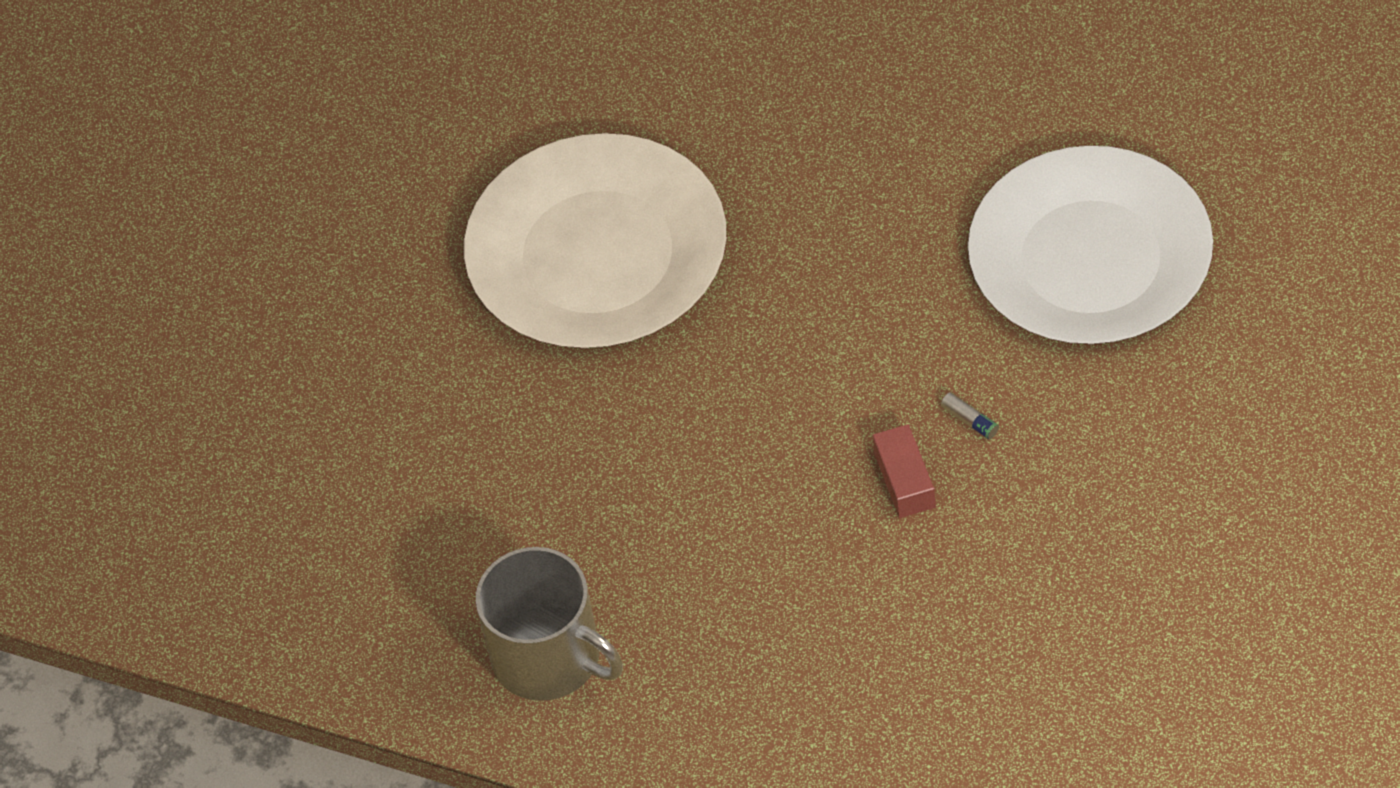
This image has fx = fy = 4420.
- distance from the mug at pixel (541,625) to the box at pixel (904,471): 31 centimeters
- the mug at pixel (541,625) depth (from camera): 349 centimeters
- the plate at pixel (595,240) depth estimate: 369 centimeters
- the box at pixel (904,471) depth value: 351 centimeters
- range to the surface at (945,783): 338 centimeters
